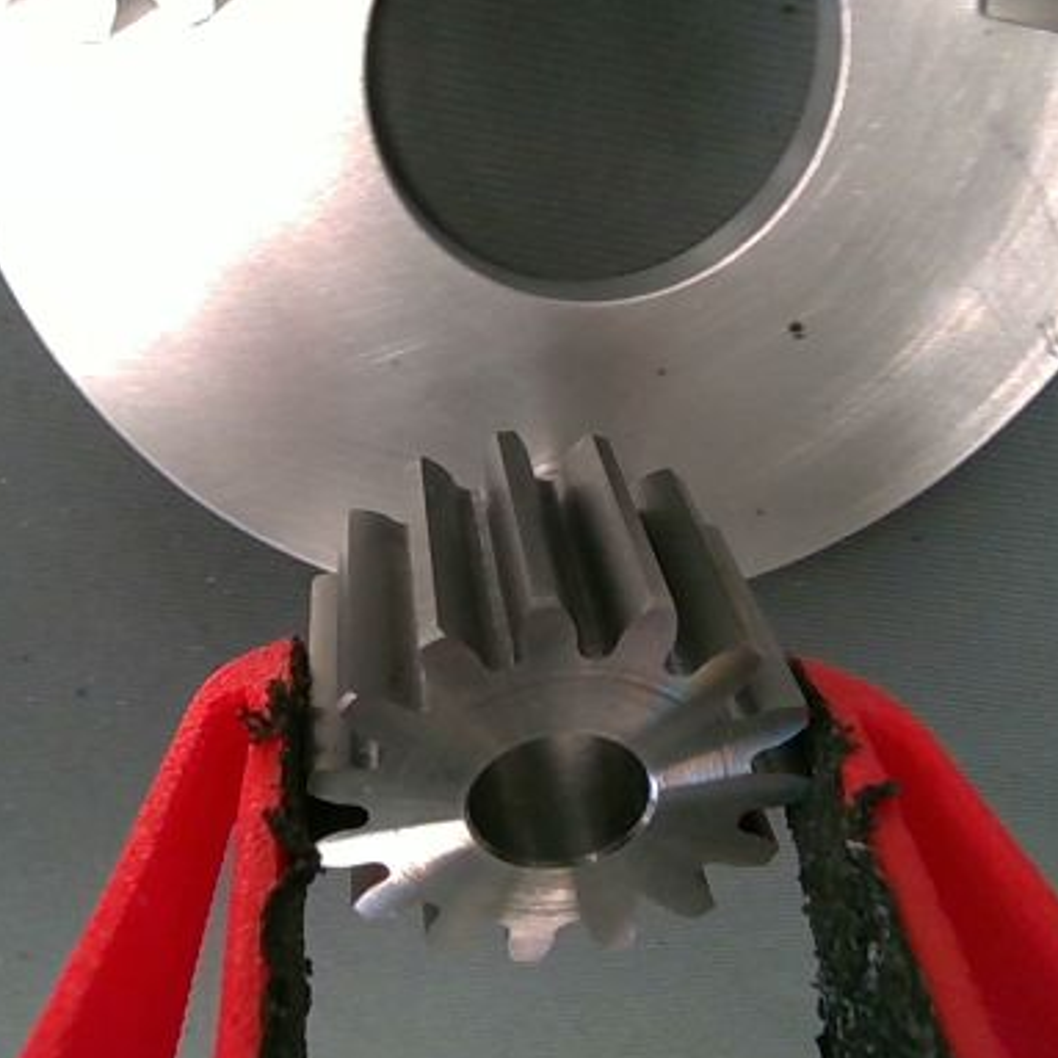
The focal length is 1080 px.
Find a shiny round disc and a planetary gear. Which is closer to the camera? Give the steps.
Shiny round disc: pixel (236, 285), depth ≈ 11.9 cm
Planetary gear: pixel (551, 725), depth ≈ 8.3 cm
Comparison: 8.3 < 11.9
Closer: planetary gear
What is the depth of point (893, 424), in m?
0.132
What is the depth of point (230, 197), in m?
0.115
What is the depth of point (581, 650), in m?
0.081
